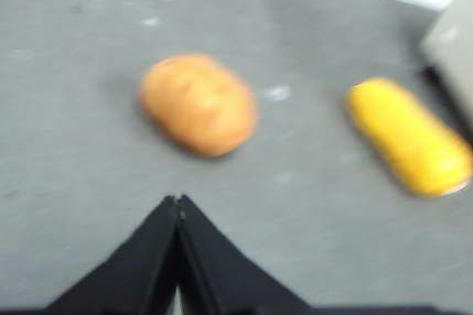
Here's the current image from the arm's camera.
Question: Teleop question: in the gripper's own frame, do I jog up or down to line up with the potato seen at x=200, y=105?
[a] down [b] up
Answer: [a]

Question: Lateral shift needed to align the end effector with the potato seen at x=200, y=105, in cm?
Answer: 1.5 centimeters right

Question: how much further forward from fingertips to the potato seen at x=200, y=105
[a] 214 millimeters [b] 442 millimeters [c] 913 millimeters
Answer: [a]

